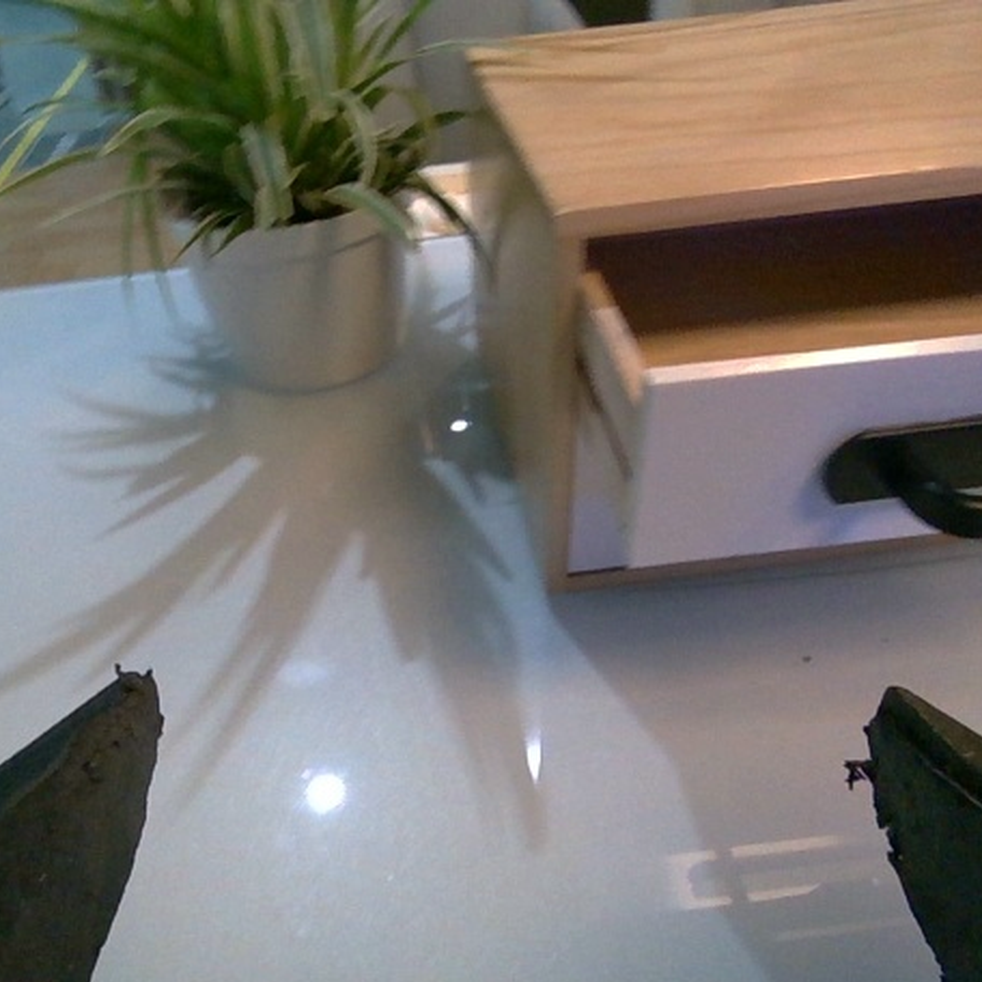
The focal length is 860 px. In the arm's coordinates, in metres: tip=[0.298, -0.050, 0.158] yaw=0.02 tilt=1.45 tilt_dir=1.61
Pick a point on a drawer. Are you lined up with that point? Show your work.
Drawer: pixel (756, 444)
Going straight down, the gripper lands: below the image
Offset right in the image ≈ 0.086 m
Offset up in the image ≈ 0.164 m
Image right, in the arm's axes = (cos(yaw), sin(yaw)) = (cos(0.02), sin(0.02)) = (1.000, 0.020)
Image up, in the arm's axes = (-sin(yaw), cos(yaw)) = (-0.020, 1.000)
Move = offset right × image right + offset up × image up = 0.086 × (1.000, 0.020) + 0.164 × (-0.020, 1.000) = (0.083, 0.166) m
New position = tip + move = (0.298, -0.050) + (0.083, 0.166) = (0.381, 0.116) m
Distance to move = √(0.083² + 0.166²) = 0.186 m
Lined up (within 0.02 m)? 0.186 ≥ 0.02, so no
